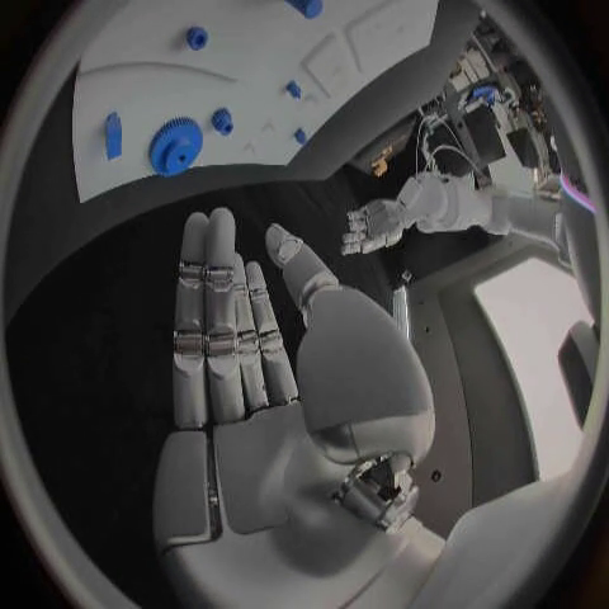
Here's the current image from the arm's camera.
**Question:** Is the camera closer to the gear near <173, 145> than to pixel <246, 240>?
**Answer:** yes

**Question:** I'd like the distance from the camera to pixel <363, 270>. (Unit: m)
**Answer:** Approximately 1.635 m.

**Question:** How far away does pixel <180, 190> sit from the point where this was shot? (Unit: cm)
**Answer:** The camera is 20.6 cm from pixel <180, 190>.

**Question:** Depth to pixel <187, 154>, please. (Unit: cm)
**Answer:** Maybe 13.3 cm.

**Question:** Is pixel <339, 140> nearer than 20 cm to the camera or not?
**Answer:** no

